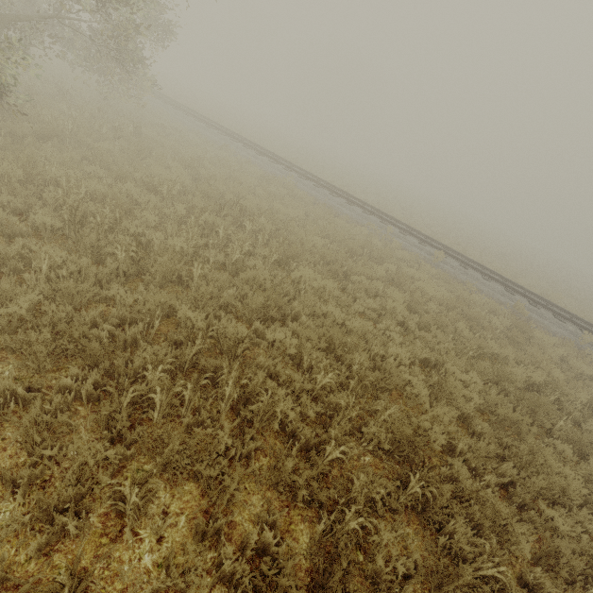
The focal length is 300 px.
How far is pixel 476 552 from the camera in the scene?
3.38 metres

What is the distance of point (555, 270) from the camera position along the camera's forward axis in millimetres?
32814

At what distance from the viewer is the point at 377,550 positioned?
3.04m

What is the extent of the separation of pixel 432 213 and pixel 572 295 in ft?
44.8

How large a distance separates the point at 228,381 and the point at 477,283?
42.9 ft

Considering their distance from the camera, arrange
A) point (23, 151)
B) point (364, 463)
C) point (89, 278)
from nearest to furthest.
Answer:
point (364, 463), point (89, 278), point (23, 151)

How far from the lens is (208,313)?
5243 millimetres

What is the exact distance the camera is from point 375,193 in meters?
26.7

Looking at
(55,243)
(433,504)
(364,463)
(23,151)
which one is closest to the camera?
(433,504)

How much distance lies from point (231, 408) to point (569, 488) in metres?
5.42

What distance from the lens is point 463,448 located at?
15.6 feet

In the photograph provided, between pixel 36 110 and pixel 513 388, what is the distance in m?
14.7

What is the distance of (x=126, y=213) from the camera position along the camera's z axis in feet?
21.5

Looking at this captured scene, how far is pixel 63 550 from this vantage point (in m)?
2.44

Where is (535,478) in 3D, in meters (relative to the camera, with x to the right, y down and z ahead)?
(3.78, 2.87, 4.76)

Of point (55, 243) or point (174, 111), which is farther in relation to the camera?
point (174, 111)

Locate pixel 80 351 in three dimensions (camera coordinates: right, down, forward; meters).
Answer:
(-2.64, 0.68, 3.70)

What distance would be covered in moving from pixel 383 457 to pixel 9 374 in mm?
4632

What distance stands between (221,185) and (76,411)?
862cm

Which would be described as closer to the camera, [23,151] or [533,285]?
[23,151]

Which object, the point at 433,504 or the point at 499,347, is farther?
the point at 499,347

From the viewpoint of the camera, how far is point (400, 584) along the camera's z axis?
3.07m
